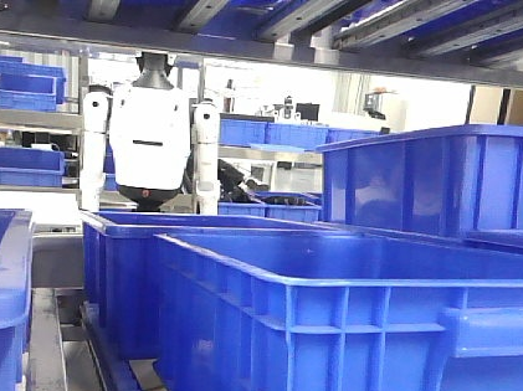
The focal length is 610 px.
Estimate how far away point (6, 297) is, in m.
0.247
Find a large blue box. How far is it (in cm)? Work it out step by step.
Position in the image: (452, 180)
Edges: (473, 125), (477, 228)
Size in the image = √((477 - 473)² + (228 - 125)²) = 103 px
Physical size ≈ 13.8 cm
Distance = focal length · physical size / size in the image = 610 · 13.8 / 103 = 81.7 cm
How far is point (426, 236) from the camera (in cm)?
83.0
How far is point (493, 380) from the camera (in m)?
0.392
